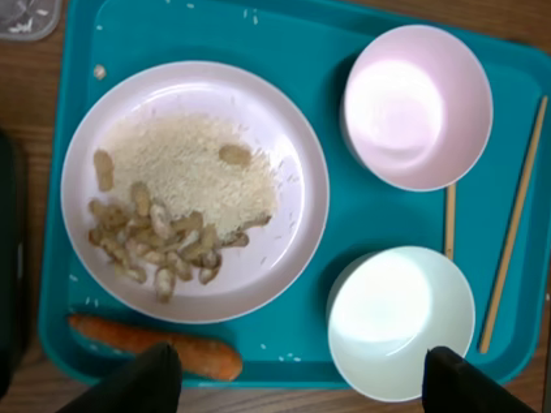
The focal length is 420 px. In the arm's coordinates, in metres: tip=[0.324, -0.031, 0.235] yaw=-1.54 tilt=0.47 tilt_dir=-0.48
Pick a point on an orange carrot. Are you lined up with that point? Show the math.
Orange carrot: at (211, 360)
Spot straight below the gripper: (227, 244)
Error right in the picture: about -0.012 m
Error up in the picture: about -0.082 m
Picture right, in the arm's axes = (cos(yaw), sin(yaw)) = (cos(-1.54), sin(-1.54)) = (0.031, -1.000)
Picture up, in the arm's axes = (-sin(yaw), cos(yaw)) = (1.000, 0.031)
Move = error right * picture right + error up * picture up = -0.012 * (0.031, -1.000) + (-0.082) * (1.000, 0.031) = (-0.082, 0.009) m
New position = tip + move = (0.324, -0.031) + (-0.082, 0.009) = (0.242, -0.022) m
Length of the move = sqrt((-0.082)^2 + 0.009^2) = 0.082 m
Lined up (within 0.02 m)? 0.082 >= 0.02, so no
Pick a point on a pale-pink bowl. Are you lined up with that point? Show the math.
Pale-pink bowl: at (416, 99)
Spot straight below the gripper: (227, 244)
Error right in the picture: about 0.155 m
Error up in the picture: about 0.117 m
Picture right, in the arm's axes = (cos(yaw), sin(yaw)) = (cos(-1.54), sin(-1.54)) = (0.031, -1.000)
Picture up, in the arm's axes = (-sin(yaw), cos(yaw)) = (1.000, 0.031)
Move = error right * picture right + error up * picture up = 0.155 * (0.031, -1.000) + 0.117 * (1.000, 0.031) = (0.122, -0.151) m
New position = tip + move = (0.324, -0.031) + (0.122, -0.151) = (0.446, -0.182) m
Length of the move = sqrt(0.122^2 + (-0.151)^2) = 0.194 m
Lined up (within 0.02 m)? 0.194 >= 0.02, so no
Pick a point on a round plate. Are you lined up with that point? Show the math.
Round plate: at (214, 89)
Spot straight below the gripper: (227, 244)
Error right in the picture: about -0.010 m
Error up in the picture: about 0.113 m
Picture right, in the arm's axes = (cos(yaw), sin(yaw)) = (cos(-1.54), sin(-1.54)) = (0.031, -1.000)
Picture up, in the arm's axes = (-sin(yaw), cos(yaw)) = (1.000, 0.031)
Move = error right * picture right + error up * picture up = -0.010 * (0.031, -1.000) + 0.113 * (1.000, 0.031) = (0.113, 0.014) m
New position = tip + move = (0.324, -0.031) + (0.113, 0.014) = (0.437, -0.017) m
Length of the move = sqrt(0.113^2 + 0.014^2) = 0.114 m
Lined up (within 0.02 m)? 0.114 >= 0.02, so no
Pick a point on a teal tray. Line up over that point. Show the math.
Teal tray: at (147, 22)
Spot straight below the gripper: (227, 244)
Error right in the picture: about -0.056 m
Error up in the picture: about 0.159 m
Picture right, in the arm's axes = (cos(yaw), sin(yaw)) = (cos(-1.54), sin(-1.54)) = (0.031, -1.000)
Picture up, in the arm's axes = (-sin(yaw), cos(yaw)) = (1.000, 0.031)
Move = error right * picture right + error up * picture up = -0.056 * (0.031, -1.000) + 0.159 * (1.000, 0.031) = (0.157, 0.061) m
New position = tip + move = (0.324, -0.031) + (0.157, 0.061) = (0.481, 0.030) m
Length of the move = sqrt(0.157^2 + 0.061^2) = 0.168 m
Lined up before moving (within 0.02 m)? 0.168 >= 0.02, so no
